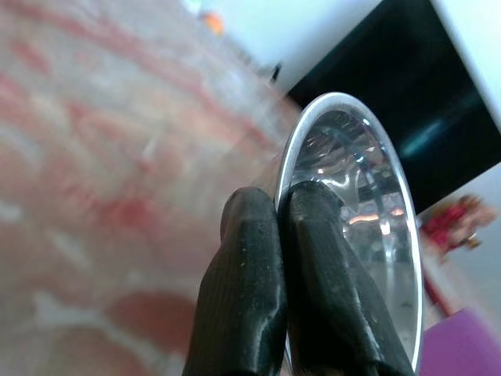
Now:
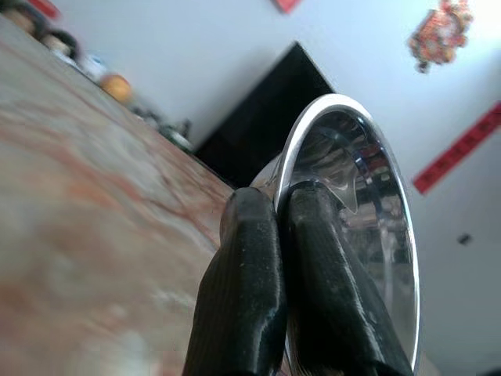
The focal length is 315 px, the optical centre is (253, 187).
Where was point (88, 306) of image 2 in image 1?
hidden
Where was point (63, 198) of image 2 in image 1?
[217, 136]
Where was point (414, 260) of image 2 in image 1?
moved
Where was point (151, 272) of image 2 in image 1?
hidden
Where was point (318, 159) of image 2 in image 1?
moved
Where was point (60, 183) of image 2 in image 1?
[211, 121]
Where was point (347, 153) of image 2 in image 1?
moved
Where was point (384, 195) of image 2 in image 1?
moved
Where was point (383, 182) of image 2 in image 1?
moved
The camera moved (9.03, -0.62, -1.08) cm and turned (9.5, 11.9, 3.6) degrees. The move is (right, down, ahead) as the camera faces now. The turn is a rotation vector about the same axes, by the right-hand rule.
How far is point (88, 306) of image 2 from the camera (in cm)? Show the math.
In image 1: hidden, so can't triangulate
Depth by eye ≈ 24.2 cm
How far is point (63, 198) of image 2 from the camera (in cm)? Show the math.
In image 1: (217, 136)
Lens distortion: small
Corrected for the turn = (217, 136) rotated by (-9.5, -11.9, -3.6) degrees = (147, 192)
Shift in x = 147 − 63 = 84 px
Pixels from centre = 147 − 253 = -106 px
Depth = (focal length × move right − pixels from centre × move ahead) / shift = (315 × 9.03 − (-106) × (-1.08)) / 84 = (2844.45 − 114.48) / 84 = 2729.97 / 84 = 32.5 cm
